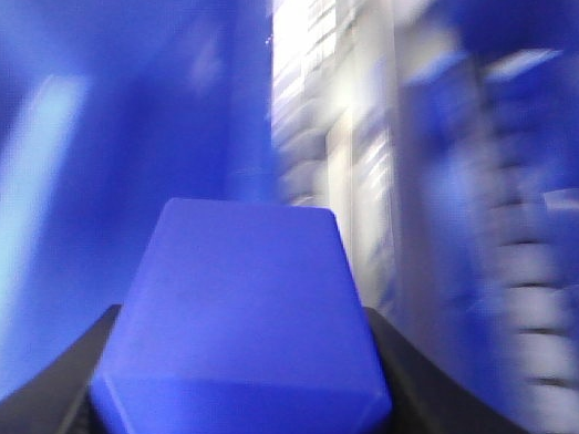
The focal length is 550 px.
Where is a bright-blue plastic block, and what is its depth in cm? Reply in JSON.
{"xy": [238, 382], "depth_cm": 8.1}
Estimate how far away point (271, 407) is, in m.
0.081
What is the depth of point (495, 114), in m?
0.481
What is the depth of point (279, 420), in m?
0.081
